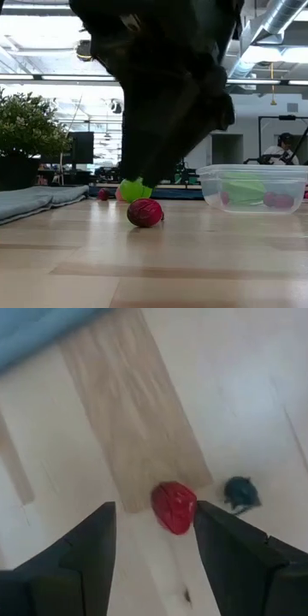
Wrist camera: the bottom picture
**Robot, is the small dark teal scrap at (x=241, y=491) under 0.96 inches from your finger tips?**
nope

